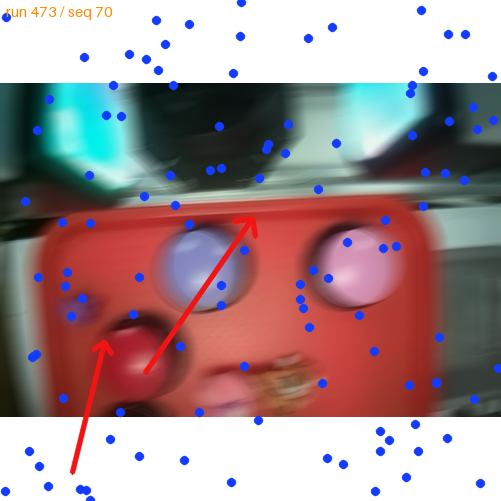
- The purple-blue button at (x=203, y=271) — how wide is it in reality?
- 76 mm.
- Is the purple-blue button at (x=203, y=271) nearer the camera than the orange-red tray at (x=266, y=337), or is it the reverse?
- The purple-blue button.
